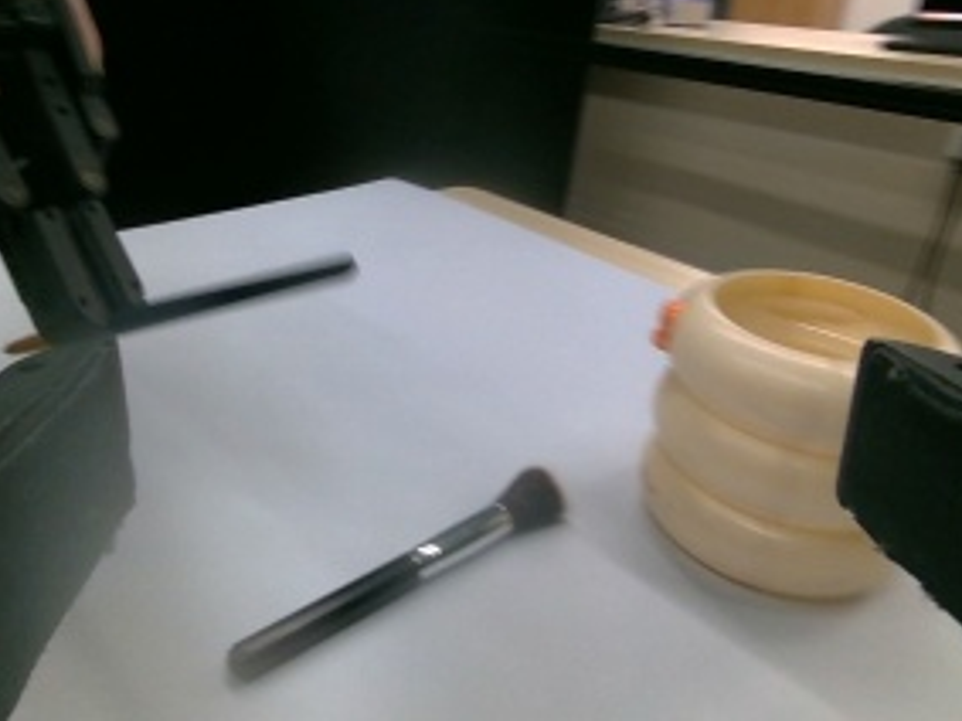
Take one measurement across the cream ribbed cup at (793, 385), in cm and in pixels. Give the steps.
Physical size ≈ 12.8 cm
Endpoints: (730, 576), (830, 276)
Size in the image = √((830 − 730)² + (576 − 276)²) = 316 px
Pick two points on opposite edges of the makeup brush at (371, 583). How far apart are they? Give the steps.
Physical size ≈ 14.3 cm
Endpoints: (229, 657), (558, 487)
Size in the image = √((558 − 229)² + (657 − 487)²) = 370 px
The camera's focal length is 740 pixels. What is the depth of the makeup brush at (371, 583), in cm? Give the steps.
Distance = focal length × physical size / size in the image = 740 × 14.3 / 370 = 28.6 cm
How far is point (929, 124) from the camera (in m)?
1.289
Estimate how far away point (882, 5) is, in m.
1.822
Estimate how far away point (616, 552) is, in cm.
29.7
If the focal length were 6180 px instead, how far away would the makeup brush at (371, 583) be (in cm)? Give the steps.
Distance = focal length × physical size / size in the image = 6180 × 14.3 / 370 = 238.8 cm
